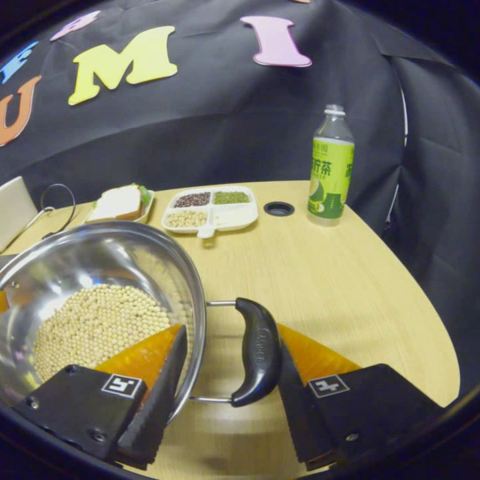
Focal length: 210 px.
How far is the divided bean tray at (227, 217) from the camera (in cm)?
36.7
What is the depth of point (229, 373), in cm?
15.0
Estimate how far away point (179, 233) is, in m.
0.337
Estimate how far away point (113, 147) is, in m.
0.509
